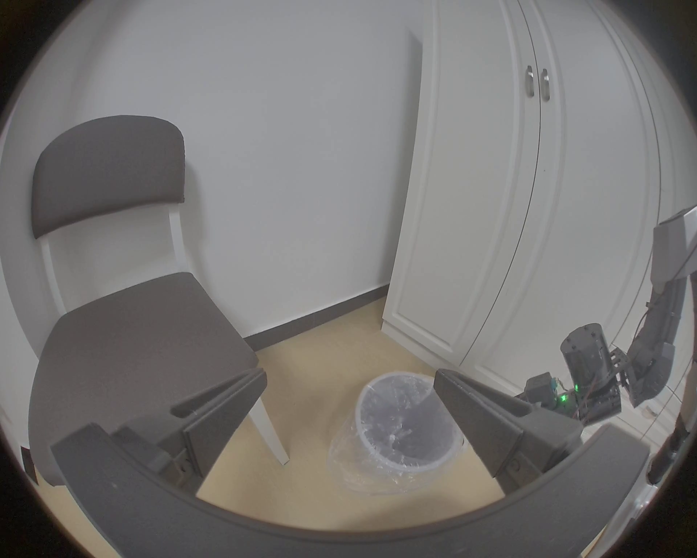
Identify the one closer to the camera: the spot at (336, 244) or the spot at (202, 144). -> the spot at (202, 144)
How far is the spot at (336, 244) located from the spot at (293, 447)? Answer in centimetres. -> roughly 74 centimeters
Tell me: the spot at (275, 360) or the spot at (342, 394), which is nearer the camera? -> the spot at (342, 394)
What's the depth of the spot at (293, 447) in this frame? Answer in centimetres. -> roughly 41 centimeters
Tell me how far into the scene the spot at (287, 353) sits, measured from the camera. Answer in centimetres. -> roughly 73 centimeters
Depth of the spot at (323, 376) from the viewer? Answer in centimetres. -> roughly 65 centimeters
